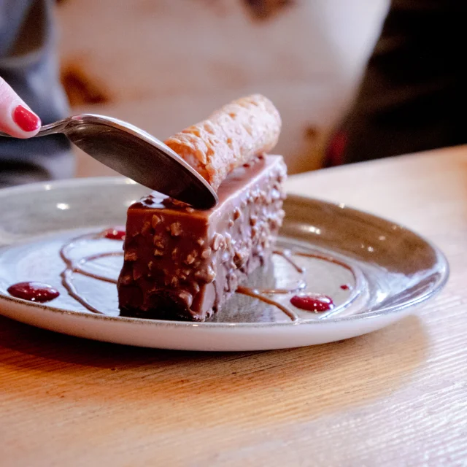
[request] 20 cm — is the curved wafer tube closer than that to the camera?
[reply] no
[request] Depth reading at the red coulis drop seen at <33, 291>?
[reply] approx. 42.9 cm
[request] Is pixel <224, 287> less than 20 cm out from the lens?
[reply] no
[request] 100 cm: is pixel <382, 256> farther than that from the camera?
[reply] no
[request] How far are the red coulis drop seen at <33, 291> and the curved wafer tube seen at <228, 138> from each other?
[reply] approx. 11.3 cm
